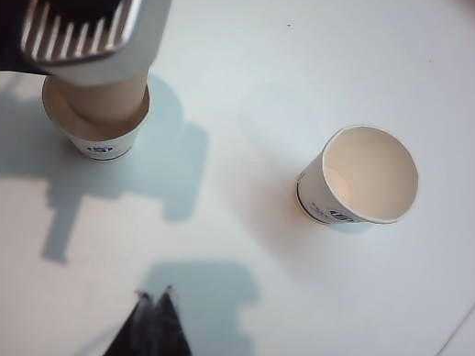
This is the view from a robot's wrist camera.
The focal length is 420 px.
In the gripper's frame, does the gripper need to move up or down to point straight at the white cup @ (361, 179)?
down
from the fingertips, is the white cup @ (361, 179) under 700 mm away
yep
